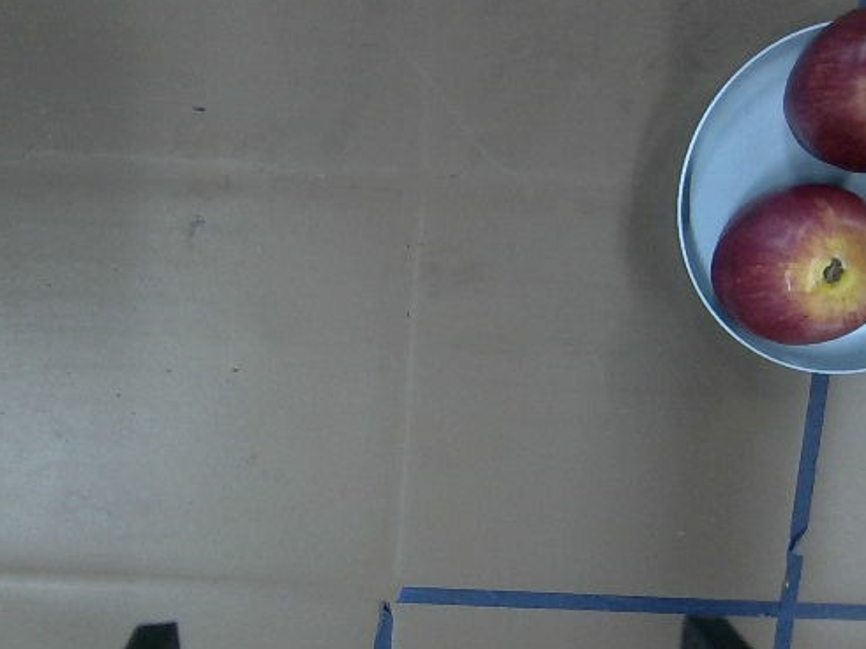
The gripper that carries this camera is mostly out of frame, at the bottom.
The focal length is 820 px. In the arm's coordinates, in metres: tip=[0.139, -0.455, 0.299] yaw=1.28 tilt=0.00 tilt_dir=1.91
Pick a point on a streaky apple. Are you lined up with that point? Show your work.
Streaky apple: at (803, 265)
Going straight down, the gripper lands at: (387, 398)
Offset right in the image ≈ 0.196 m
Offset up in the image ≈ 0.071 m
Image right, in the arm's axes = (cos(yaw), sin(yaw)) = (cos(1.28), sin(1.28)) = (0.287, 0.958)
Image up, in the arm's axes = (-sin(yaw), cos(yaw)) = (-0.958, 0.287)
Move = offset right · image right + offset up · image up = 0.196 · (0.287, 0.958) + 0.071 · (-0.958, 0.287) = (-0.012, 0.208) m
Goal = tip + move = (0.139, -0.455) + (-0.012, 0.208) = (0.127, -0.247) m
Length of the move = √((-0.012)² + 0.208²) = 0.208 m
Lined up (within 0.02 m)? 0.208 ≥ 0.02, so no
